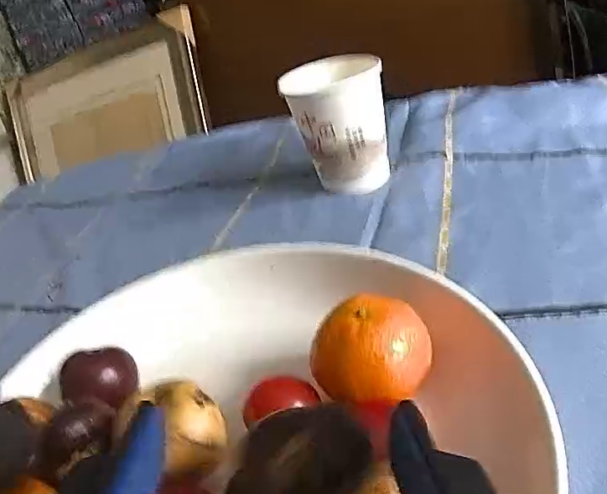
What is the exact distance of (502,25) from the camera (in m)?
1.008

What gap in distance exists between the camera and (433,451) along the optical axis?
9.3cm

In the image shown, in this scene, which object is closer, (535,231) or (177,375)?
(177,375)

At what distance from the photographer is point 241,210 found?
15.56 inches

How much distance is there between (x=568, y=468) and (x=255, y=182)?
0.334 m

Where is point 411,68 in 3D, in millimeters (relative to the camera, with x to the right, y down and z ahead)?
(247, -409, 1117)

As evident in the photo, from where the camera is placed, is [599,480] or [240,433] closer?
[599,480]

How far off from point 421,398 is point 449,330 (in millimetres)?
30

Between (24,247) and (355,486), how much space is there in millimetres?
440

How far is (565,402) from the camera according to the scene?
186 millimetres

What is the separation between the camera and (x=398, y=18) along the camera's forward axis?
1.069 m

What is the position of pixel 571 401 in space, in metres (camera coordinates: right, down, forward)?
(0.111, 0.061, 0.185)

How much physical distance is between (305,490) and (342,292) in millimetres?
120

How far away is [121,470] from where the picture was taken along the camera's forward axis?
88mm

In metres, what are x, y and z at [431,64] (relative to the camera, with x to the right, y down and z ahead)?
(0.291, -0.417, 1.100)

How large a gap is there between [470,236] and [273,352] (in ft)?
0.445

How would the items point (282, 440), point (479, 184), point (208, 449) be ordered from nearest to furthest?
point (282, 440) < point (208, 449) < point (479, 184)

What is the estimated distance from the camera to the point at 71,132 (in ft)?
4.412

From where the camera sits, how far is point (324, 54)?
115.0 centimetres

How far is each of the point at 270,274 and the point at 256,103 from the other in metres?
1.058

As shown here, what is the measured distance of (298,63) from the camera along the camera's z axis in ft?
3.849

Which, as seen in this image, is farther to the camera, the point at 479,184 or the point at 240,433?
the point at 479,184

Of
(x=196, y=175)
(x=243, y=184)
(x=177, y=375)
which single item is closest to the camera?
(x=177, y=375)
